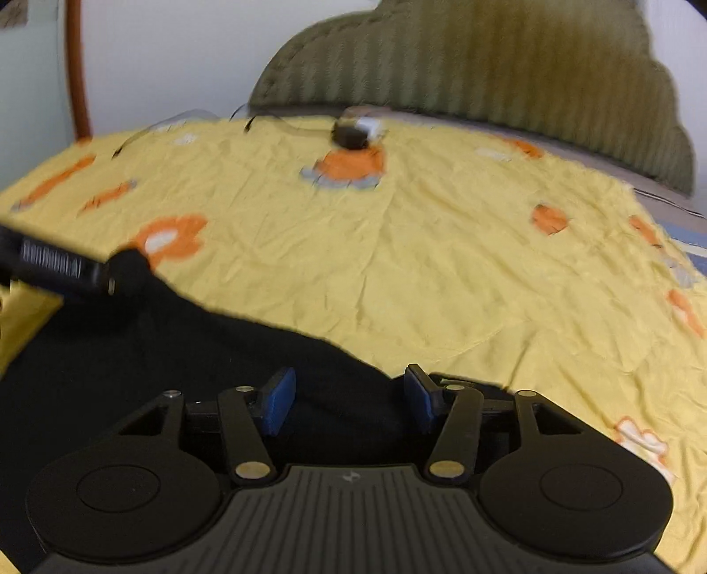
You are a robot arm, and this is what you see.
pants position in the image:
x=177, y=353
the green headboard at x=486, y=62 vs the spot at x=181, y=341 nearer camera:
The spot at x=181, y=341
